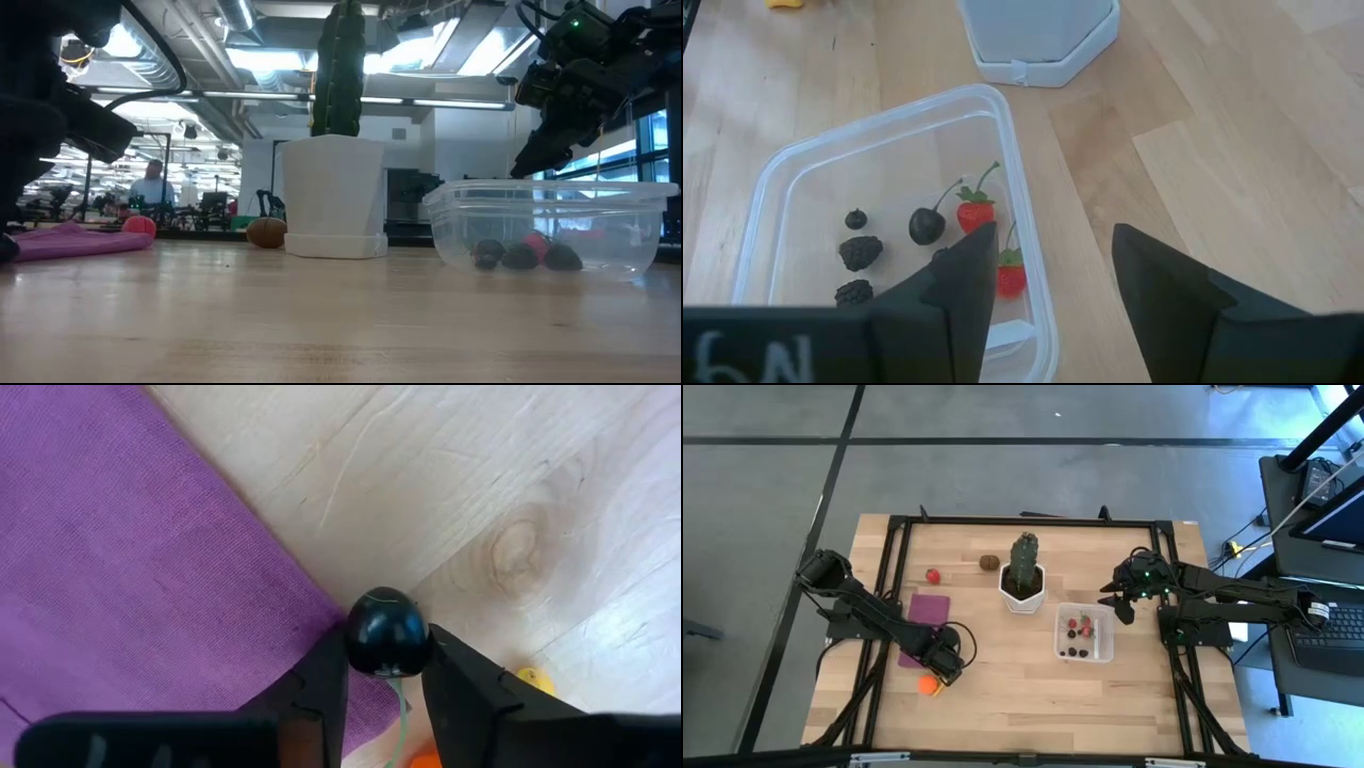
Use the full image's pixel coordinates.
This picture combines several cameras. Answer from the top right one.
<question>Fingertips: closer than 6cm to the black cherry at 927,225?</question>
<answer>no</answer>
